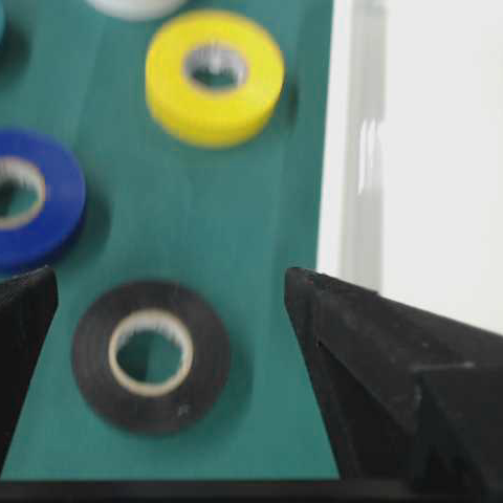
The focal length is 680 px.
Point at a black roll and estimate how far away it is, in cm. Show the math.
Location: (96, 357)
Opposite edges: (71, 357), (230, 357)
Size in the image = 230 - 71 = 159 px
True size ~ 6.9 cm
Depth = focal length * true size / size in the image = 680 * 6.9 / 159 = 29.5 cm
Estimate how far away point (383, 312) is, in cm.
11.2
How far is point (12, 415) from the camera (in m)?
0.13
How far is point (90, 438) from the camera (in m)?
0.30
